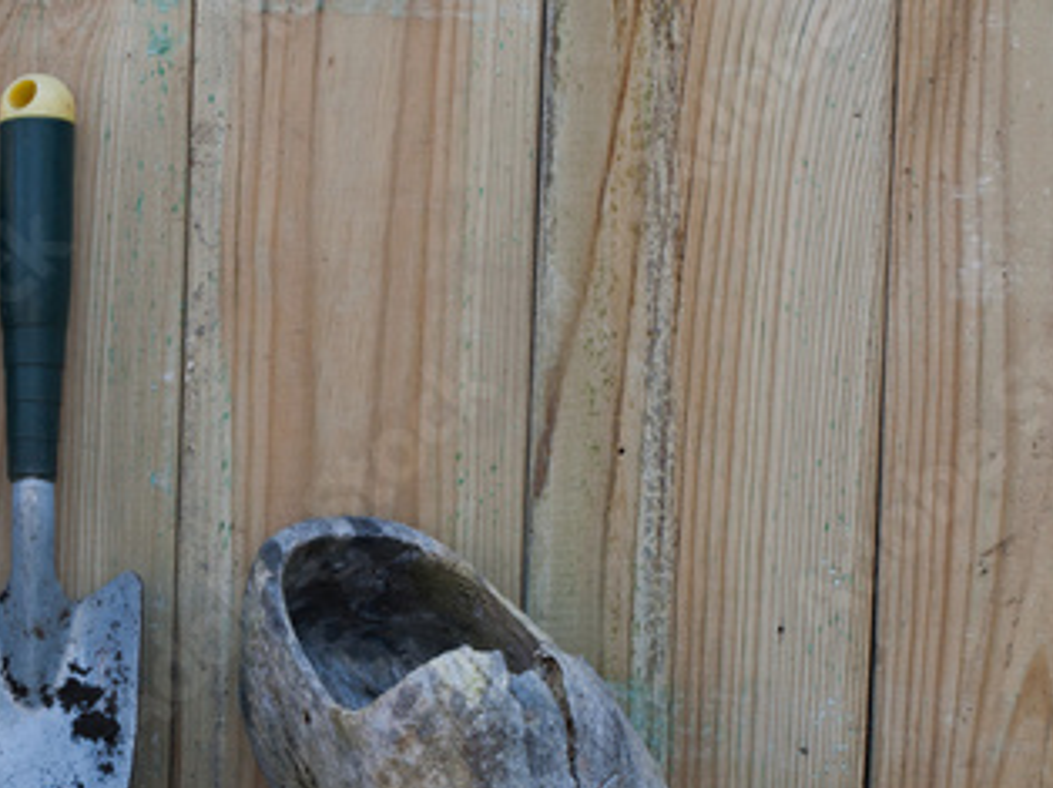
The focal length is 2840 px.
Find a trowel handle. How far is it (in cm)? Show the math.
Pixel: (35, 266)
Edges: (31, 477), (38, 75)
Size in the image = √((38 − 31)² + (477 − 75)²) = 402 px
Physical size ≈ 14.4 cm
Depth = focal length × physical size / size in the image = 2840 × 14.4 / 402 = 101.7 cm
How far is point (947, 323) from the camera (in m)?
1.049
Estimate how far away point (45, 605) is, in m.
1.032
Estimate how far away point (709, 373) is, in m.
1.052
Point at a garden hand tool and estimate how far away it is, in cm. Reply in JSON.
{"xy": [31, 638], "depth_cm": 103.1}
